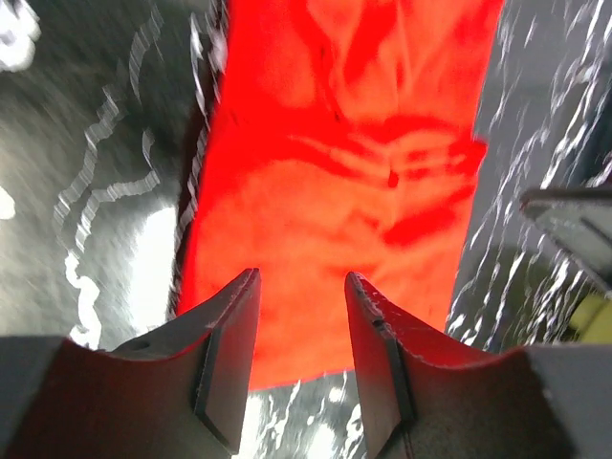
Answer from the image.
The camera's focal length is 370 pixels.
Looking at the image, how far left or right of the fingertips is the red t-shirt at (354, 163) (centimeters)? No need to be exact.
3 centimetres to the right.
How much farther forward along the gripper's axis is the red t-shirt than the fingertips (centimeters)? No need to be exact.
11 centimetres.
